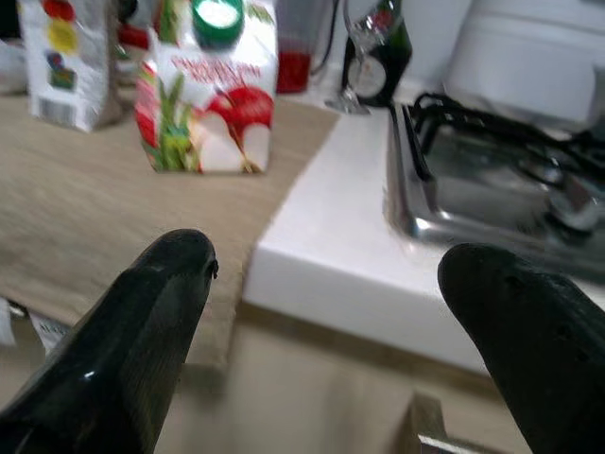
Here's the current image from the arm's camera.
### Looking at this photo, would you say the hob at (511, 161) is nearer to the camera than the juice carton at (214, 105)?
No.

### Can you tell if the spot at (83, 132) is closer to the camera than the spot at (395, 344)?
No.

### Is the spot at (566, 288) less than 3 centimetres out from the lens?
No.

